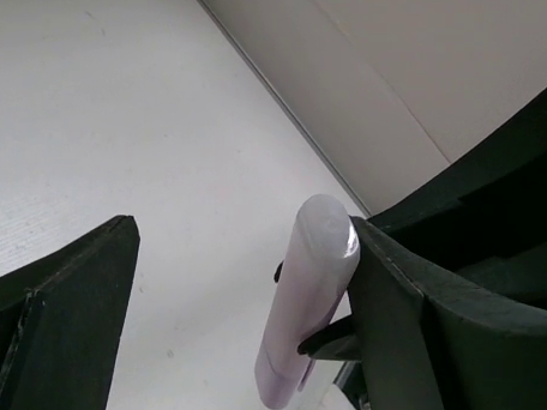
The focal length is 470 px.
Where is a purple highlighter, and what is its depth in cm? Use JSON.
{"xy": [320, 261], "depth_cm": 12.1}
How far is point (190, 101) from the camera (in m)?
0.686
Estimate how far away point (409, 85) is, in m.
0.796
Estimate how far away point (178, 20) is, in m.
0.782
